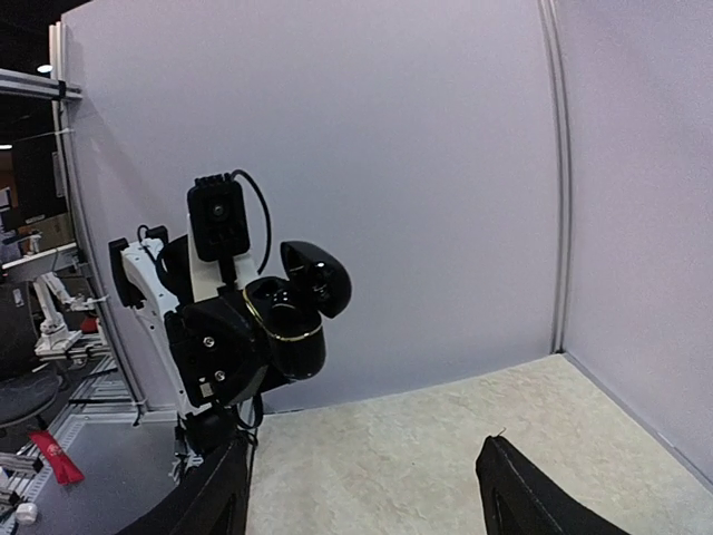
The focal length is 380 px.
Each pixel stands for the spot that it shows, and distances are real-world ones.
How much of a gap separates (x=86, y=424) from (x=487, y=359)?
0.990 meters

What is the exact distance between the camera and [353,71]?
0.635 meters

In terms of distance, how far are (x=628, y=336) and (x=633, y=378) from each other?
86 mm

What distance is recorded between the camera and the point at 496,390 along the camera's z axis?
0.726 m

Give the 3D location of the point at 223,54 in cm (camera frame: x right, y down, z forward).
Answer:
(-24.8, -39.0, 59.6)

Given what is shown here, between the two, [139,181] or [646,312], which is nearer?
[646,312]

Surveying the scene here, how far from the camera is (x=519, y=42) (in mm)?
645

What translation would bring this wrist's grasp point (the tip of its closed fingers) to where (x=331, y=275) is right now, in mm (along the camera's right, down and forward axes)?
(-11, -49, 51)

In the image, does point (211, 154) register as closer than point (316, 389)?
Yes

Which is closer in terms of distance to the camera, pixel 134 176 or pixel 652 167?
pixel 652 167

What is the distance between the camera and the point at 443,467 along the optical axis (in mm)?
556

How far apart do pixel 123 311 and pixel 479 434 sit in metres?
0.754

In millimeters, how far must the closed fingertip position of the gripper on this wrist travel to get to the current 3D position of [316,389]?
745

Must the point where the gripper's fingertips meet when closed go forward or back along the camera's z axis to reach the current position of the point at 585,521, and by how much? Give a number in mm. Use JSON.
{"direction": "back", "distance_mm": 43}

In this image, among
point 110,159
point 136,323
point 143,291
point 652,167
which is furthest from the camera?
point 136,323

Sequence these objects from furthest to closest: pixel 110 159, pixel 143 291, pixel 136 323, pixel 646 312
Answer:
pixel 136 323, pixel 110 159, pixel 646 312, pixel 143 291

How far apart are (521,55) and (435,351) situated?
665mm

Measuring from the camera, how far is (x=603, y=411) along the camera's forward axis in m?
0.586

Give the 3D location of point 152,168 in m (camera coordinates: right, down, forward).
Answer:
(-0.393, -0.186, 0.638)

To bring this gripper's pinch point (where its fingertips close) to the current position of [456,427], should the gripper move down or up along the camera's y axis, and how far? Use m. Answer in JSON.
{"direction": "down", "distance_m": 0.244}

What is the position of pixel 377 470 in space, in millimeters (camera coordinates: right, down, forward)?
(31, 339, 569)

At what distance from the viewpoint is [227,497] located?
0.078 m

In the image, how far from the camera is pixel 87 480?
0.533 m

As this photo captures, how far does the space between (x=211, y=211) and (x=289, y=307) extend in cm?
11.4

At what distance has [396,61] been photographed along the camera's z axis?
25.08 inches

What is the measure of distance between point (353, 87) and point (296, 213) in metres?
0.257

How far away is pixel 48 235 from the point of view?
2.759 metres
